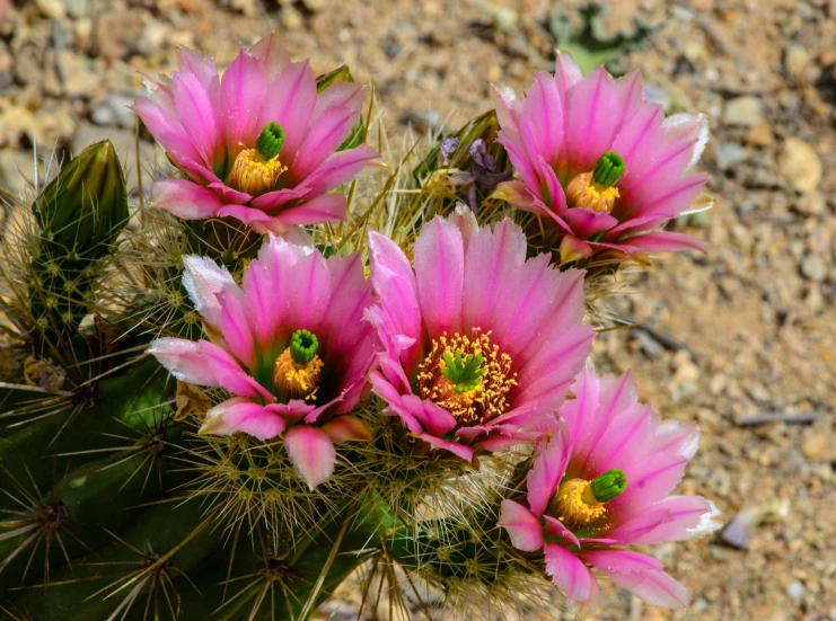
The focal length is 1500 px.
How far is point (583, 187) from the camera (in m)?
0.471
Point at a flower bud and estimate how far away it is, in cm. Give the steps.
Pixel: (84, 205)
Edge pixels: (62, 256), (110, 141)
Apparent size = √((110 - 62)² + (256 - 141)²) = 125 px
Actual size ≈ 4.2 cm
Depth = focal length × actual size / apparent size = 1500 × 4.2 / 125 = 50.4 cm
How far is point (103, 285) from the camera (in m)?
0.531
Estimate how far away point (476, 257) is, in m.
0.436
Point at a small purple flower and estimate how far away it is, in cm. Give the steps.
Pixel: (480, 173)
Edge pixels: (471, 207), (484, 141)
Apparent size = √((484 - 471)² + (207 - 141)²) = 67 px
Actual size ≈ 2.2 cm
Depth = focal length × actual size / apparent size = 1500 × 2.2 / 67 = 49.3 cm
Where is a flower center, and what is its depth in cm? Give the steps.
Pixel: (467, 376)
Edge pixels: (430, 351), (508, 406)
Apparent size = √((508 - 430)² + (406 - 351)²) = 95 px
Actual size ≈ 2.8 cm
Depth = focal length × actual size / apparent size = 1500 × 2.8 / 95 = 44.2 cm
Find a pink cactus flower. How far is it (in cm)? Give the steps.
Pixel: (473, 334)
Edge pixels: (441, 219), (504, 444)
Apparent size = √((504 - 441)² + (444 - 219)²) = 234 px
Actual size ≈ 6.7 cm
Depth = focal length × actual size / apparent size = 1500 × 6.7 / 234 = 42.9 cm
